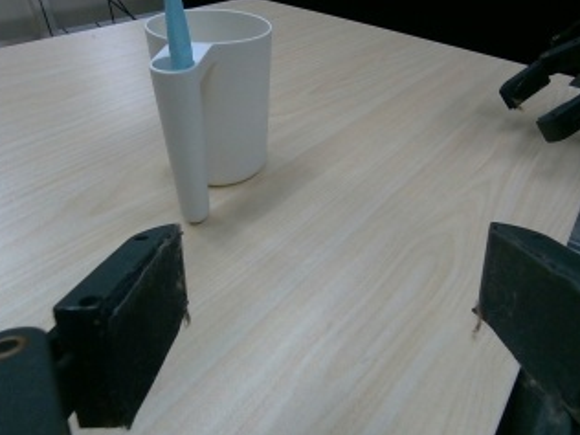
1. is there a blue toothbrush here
Yes
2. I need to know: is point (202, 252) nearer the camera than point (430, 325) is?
No
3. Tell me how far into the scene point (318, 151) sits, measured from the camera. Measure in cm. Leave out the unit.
31.8
